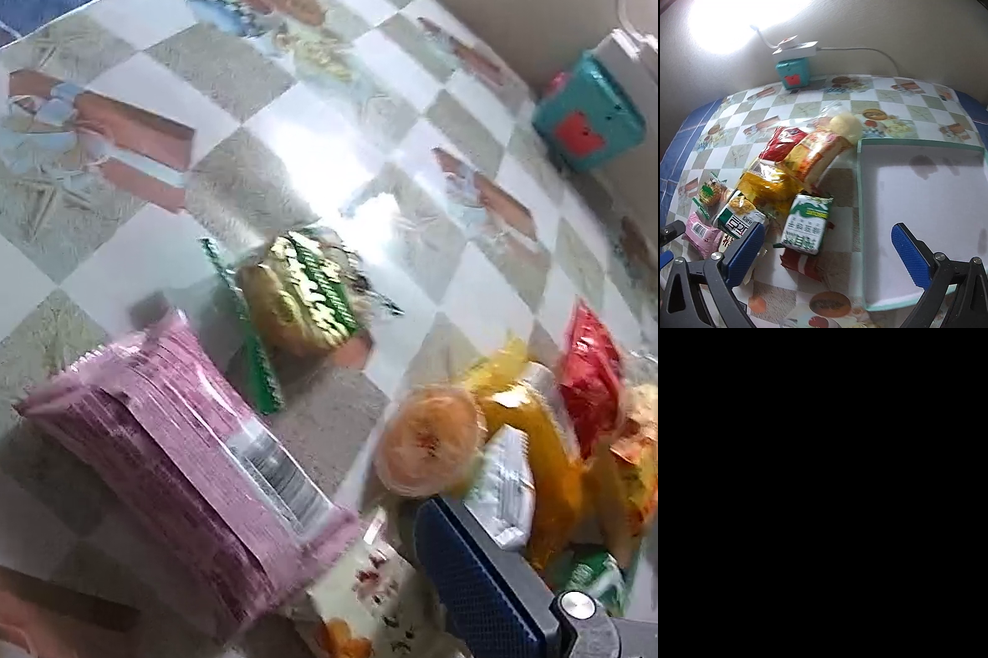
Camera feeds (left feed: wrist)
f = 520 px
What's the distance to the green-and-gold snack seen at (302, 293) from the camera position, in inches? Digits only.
7.6
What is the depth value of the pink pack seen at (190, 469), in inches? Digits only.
5.4
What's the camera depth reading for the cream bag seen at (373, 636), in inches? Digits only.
6.5
